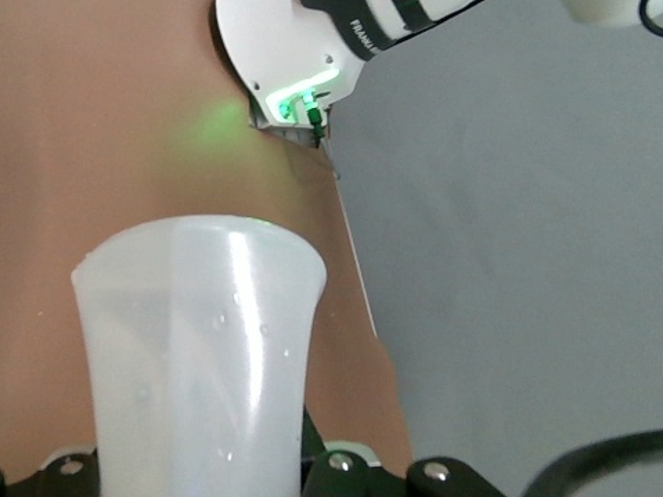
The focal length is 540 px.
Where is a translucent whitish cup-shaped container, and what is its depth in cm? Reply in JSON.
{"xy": [197, 306], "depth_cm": 11.7}
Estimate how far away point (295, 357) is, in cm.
12.5
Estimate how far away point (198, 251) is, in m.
0.121
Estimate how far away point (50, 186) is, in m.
0.314
